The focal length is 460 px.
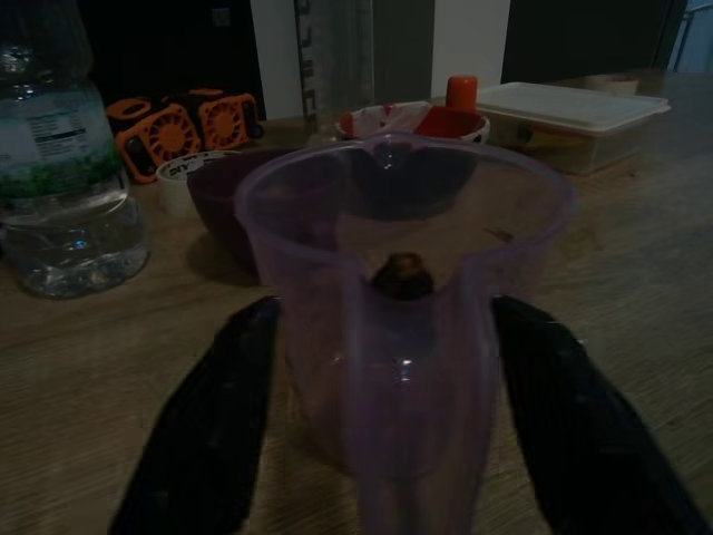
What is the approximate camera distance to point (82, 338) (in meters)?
0.248

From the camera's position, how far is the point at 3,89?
0.221 meters

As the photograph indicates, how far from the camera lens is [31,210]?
9.80 inches

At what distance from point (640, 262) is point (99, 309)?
345mm

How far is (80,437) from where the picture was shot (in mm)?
188

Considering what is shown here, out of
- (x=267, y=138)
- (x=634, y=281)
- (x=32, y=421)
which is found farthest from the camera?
(x=267, y=138)

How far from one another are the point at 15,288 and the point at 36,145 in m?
0.116

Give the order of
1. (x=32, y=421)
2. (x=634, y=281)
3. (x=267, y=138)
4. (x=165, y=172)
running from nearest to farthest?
(x=32, y=421) < (x=634, y=281) < (x=165, y=172) < (x=267, y=138)

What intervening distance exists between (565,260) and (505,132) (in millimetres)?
215

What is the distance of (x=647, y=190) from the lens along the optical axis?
0.399 m

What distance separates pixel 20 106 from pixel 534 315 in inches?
10.33

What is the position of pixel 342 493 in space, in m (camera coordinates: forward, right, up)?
(0.163, -0.006, -0.083)

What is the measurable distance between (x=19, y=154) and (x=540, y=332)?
0.268 m

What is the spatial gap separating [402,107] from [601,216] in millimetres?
195

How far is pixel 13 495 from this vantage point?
0.548 feet

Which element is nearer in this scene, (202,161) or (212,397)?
(212,397)

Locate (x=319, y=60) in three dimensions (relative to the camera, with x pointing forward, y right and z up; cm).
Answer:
(45.8, -4.1, 21.0)

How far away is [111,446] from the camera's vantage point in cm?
18.4

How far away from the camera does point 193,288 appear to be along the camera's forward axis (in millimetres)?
289

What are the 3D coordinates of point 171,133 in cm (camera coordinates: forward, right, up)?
(45.8, -19.3, 13.6)

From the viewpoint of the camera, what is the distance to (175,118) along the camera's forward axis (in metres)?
0.458

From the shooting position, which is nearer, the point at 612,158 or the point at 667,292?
the point at 667,292

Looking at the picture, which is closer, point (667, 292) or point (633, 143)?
point (667, 292)
